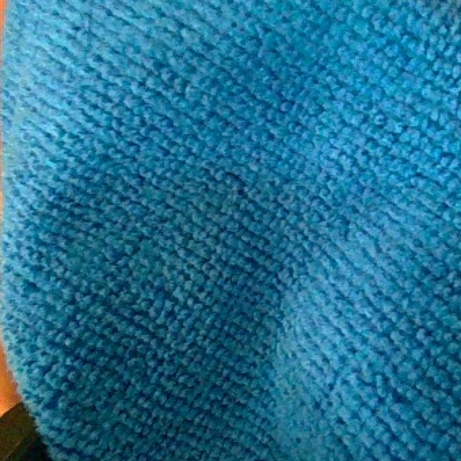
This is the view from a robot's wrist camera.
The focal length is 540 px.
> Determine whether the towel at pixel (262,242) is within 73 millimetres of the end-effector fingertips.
yes
